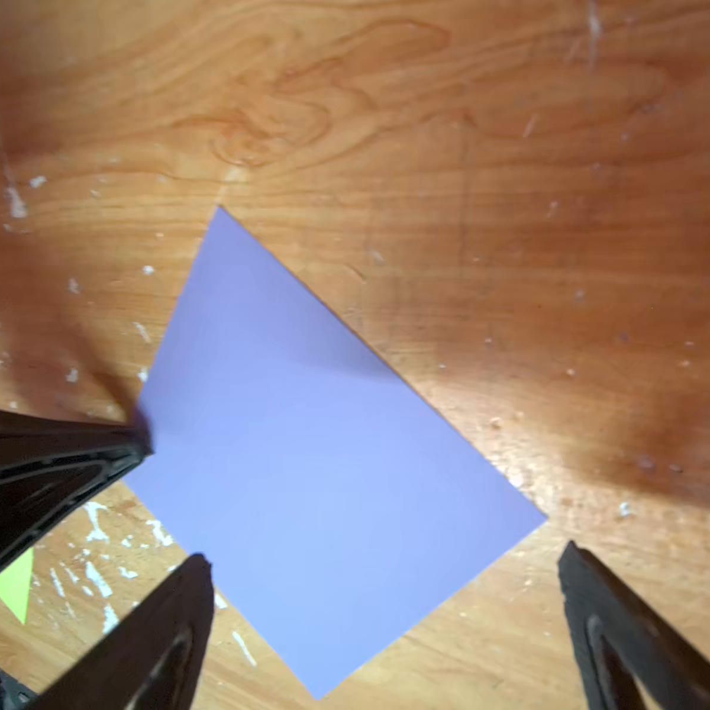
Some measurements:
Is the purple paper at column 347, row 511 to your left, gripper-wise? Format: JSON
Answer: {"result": true}
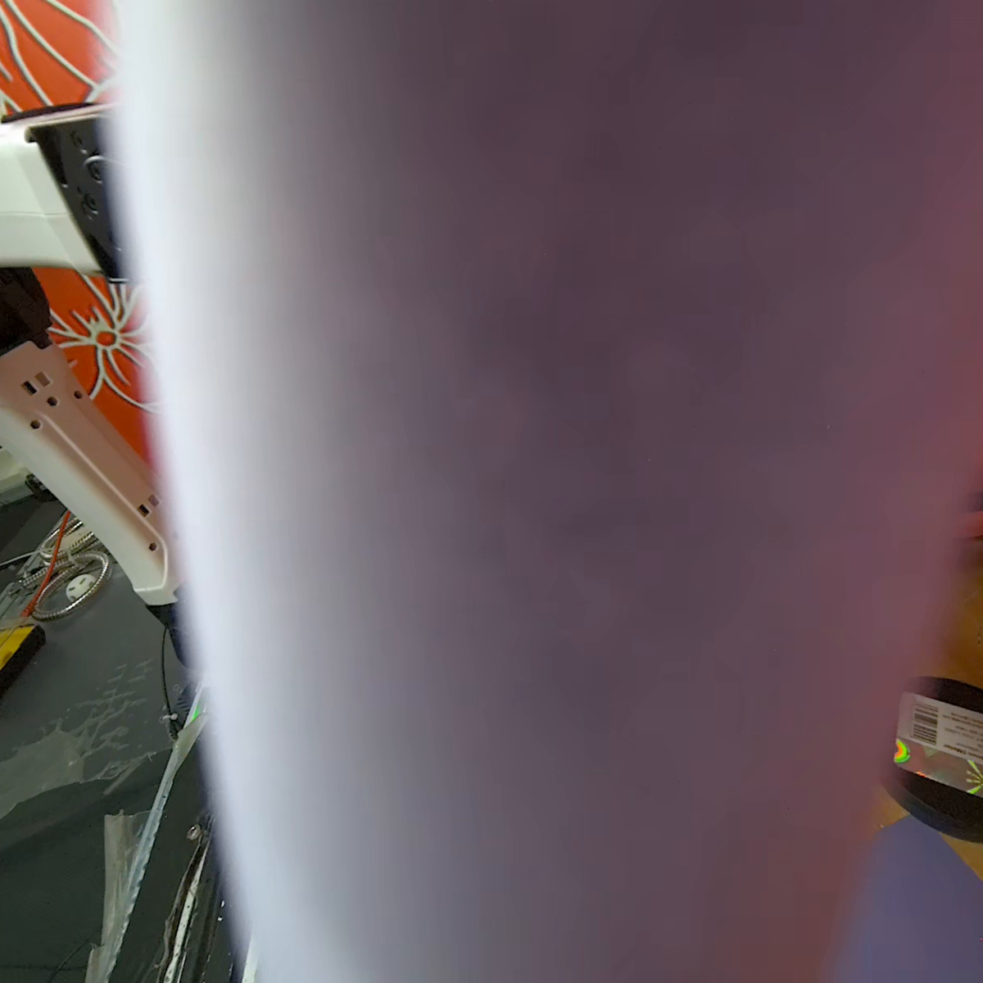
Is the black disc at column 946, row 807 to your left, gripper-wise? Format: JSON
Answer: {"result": false}
